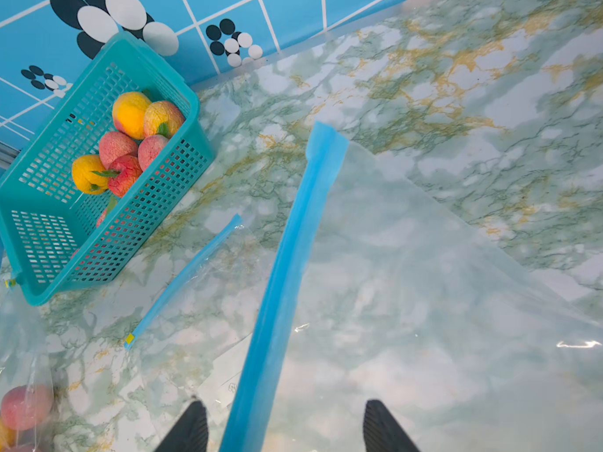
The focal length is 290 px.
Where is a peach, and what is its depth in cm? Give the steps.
Location: (117, 146)
Endpoints: (98, 151), (133, 140)
Span in the image = sqrt((133 - 98)^2 + (151 - 140)^2) = 37 px
Real span ≈ 5.8 cm
Distance = focal length * real span / span in the image = 290 * 5.8 / 37 = 45.5 cm
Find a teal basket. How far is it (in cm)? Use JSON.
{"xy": [41, 241], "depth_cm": 48.7}
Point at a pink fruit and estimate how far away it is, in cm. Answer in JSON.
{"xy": [27, 402], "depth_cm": 43.7}
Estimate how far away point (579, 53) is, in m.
0.334
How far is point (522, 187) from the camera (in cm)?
32.1
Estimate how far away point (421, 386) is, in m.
0.309
